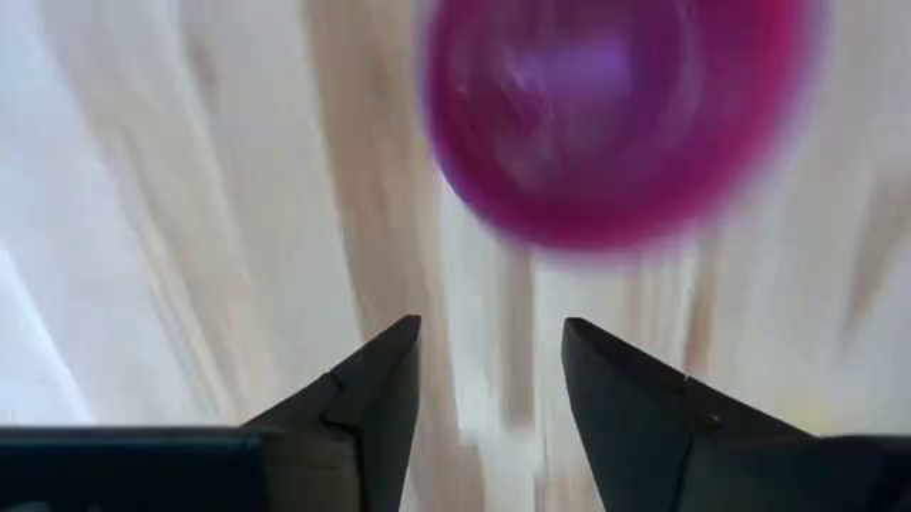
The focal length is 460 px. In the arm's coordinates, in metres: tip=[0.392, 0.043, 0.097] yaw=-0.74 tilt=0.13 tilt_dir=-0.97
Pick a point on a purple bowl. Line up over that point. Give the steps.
Purple bowl: at (612, 114)
Spot straight below the gripper: (449, 210)
Gap right in the picture ~ 0.073 m
Gap up in the picture ~ 0.043 m
Picture right, in the arm's axes = (cos(yaw), sin(yaw)) = (cos(-0.74), sin(-0.74)) = (0.738, -0.674)
Picture up, in the arm's axes = (-sin(yaw), cos(yaw)) = (0.674, 0.738)
Move = gap right * picture right + gap up * picture up = 0.073 * (0.738, -0.674) + 0.043 * (0.674, 0.738) = (0.083, -0.017) m
Target = tip + move = (0.392, 0.043) + (0.083, -0.017) = (0.475, 0.026) m
Distance to move = sqrt(0.083**2 + (-0.017)**2) = 0.085 m
Already lined up (within 0.02 m)? 0.085 >= 0.02, so no
